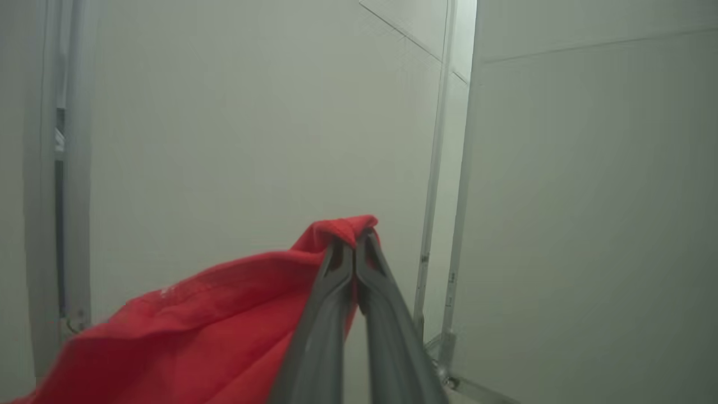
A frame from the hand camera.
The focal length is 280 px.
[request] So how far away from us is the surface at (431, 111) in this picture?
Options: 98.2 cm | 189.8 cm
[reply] 98.2 cm
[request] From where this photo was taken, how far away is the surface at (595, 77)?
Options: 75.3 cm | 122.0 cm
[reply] 75.3 cm
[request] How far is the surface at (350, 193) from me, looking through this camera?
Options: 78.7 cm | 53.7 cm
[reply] 78.7 cm
